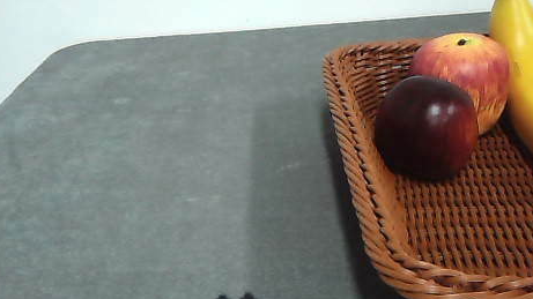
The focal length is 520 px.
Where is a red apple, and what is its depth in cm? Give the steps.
Position in the image: (471, 61)
Endpoints: (432, 39), (506, 103)
Apparent span = sqrt((506 - 432)**2 + (103 - 39)**2) = 98 px
Real span ~ 6.7 cm
Distance = focal length * real span / apparent span = 520 * 6.7 / 98 = 35.6 cm
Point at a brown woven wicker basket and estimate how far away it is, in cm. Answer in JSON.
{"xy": [488, 249], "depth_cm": 29.0}
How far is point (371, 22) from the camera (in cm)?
69.0
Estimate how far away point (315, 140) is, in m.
0.433
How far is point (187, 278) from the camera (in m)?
0.307
